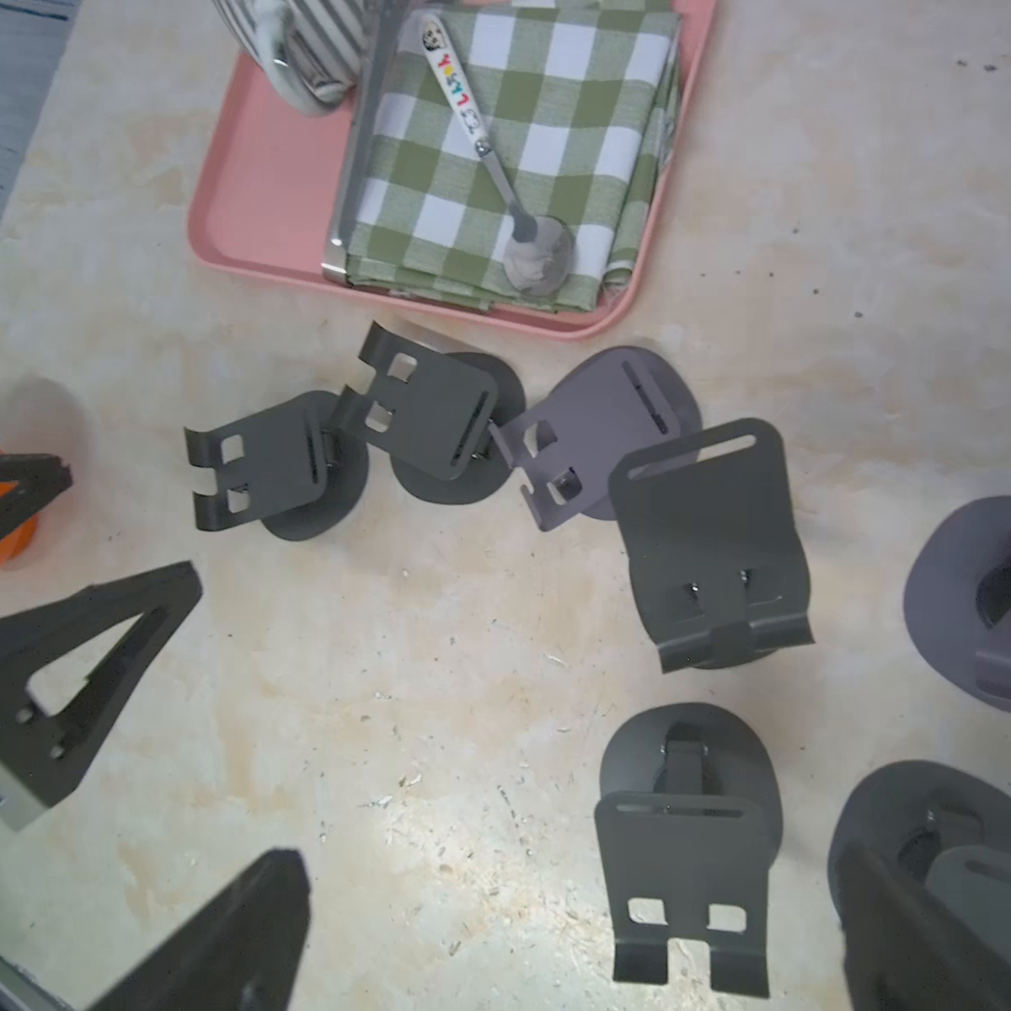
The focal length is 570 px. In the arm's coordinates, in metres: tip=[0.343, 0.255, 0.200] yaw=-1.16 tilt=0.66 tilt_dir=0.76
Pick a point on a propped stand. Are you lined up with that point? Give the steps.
Propped stand: at (685, 840)
Spot straight below the gripper: (676, 709)
Offset right in the picture ≈ 0.010 m
Offset up in the picture ≈ -0.030 m
Picture right, in the arm's axes = (cos(yaw), sin(yaw)) = (cos(-1.16), sin(-1.16)) = (0.399, -0.917)
Picture up, in the arm's axes = (-sin(yaw), cos(yaw)) = (0.917, 0.399)
Move = offset right · picture right + offset up · picture up = 0.010 · (0.399, -0.917) + (-0.030) · (0.917, 0.399) = (-0.024, -0.021) m
Target = tip + move = (0.343, 0.255) + (-0.024, -0.021) = (0.319, 0.234) m
Length of the move = √((-0.024)² + (-0.021)²) = 0.032 m
Lined up (within 0.02 m)? 0.032 ≥ 0.02, so no
